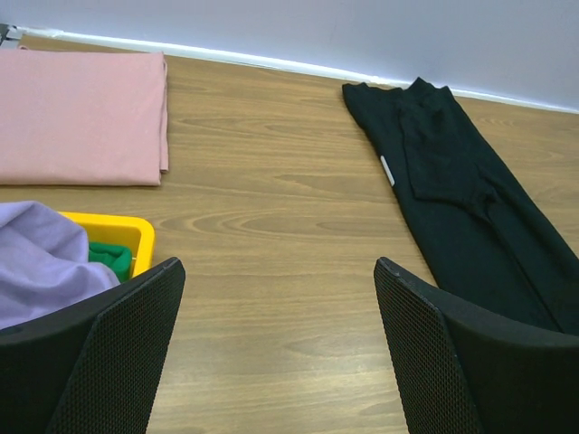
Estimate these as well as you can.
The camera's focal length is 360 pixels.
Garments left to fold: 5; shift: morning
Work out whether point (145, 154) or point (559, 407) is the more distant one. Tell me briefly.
Of point (145, 154) and point (559, 407), the camera is farther from point (145, 154).
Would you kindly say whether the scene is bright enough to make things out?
Yes, it's evenly lit and clear.
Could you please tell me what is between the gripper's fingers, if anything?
Nothing; the gripper is open and empty.
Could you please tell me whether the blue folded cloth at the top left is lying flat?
It's lying flat, but it's pink, not blue.
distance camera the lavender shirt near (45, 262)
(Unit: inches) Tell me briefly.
In this image, the depth of the lavender shirt near (45, 262) is roughly 9.2 inches.
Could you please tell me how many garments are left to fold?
There are 5 garments left to fold.
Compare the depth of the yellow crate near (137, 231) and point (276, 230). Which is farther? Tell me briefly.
As for the yellow crate near (137, 231) and point (276, 230), the farther away is point (276, 230).
